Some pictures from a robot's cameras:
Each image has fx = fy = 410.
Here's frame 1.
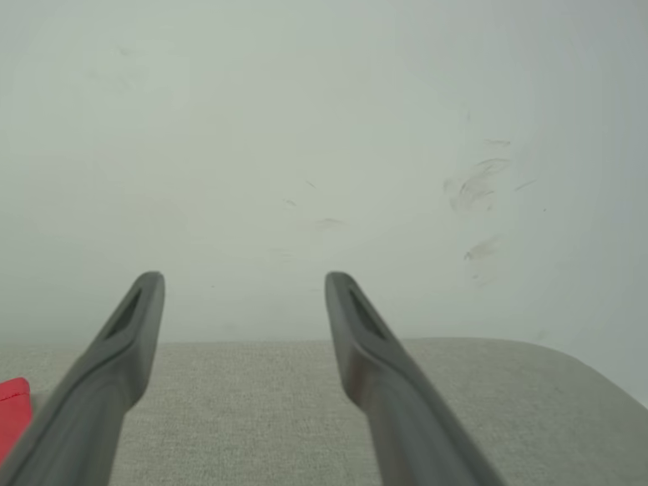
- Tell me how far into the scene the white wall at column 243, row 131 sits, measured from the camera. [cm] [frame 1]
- Roughly 50.0 centimetres.
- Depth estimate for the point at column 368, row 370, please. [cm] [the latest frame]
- Roughly 8.1 centimetres.
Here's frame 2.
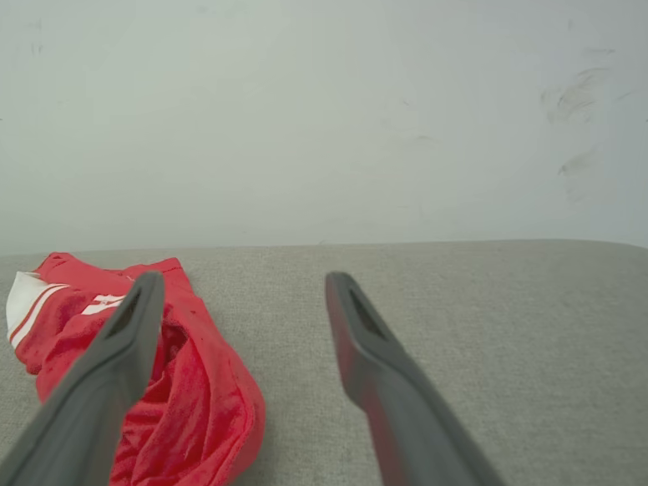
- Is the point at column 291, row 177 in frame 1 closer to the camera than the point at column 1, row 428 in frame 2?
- No.
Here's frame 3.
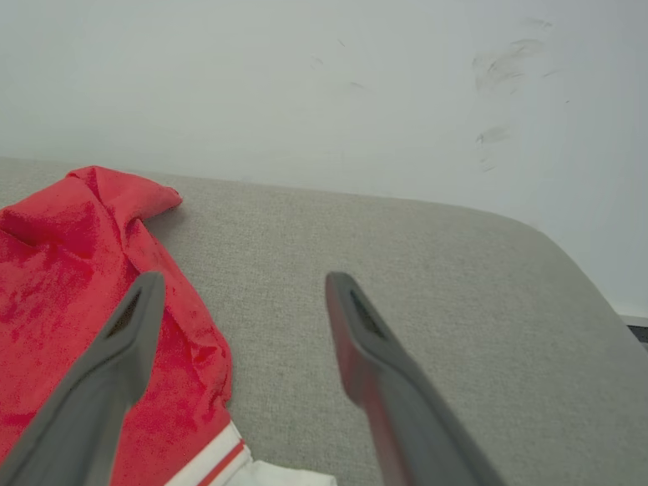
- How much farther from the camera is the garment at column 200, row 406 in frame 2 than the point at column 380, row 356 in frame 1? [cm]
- 10.1 centimetres.
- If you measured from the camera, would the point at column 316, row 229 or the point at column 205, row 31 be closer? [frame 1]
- The point at column 205, row 31.
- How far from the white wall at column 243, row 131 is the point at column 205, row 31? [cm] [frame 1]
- Roughly 12.0 centimetres.
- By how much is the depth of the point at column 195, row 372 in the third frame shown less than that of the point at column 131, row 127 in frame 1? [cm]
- 25.4 centimetres.
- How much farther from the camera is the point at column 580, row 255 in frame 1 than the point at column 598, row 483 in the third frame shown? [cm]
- 40.3 centimetres.
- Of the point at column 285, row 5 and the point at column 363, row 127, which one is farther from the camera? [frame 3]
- The point at column 363, row 127.
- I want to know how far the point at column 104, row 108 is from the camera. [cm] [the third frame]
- Roughly 57.4 centimetres.
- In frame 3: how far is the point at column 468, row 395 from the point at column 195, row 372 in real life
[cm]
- Roughly 16.6 centimetres.
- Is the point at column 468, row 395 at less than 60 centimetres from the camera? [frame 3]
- Yes.
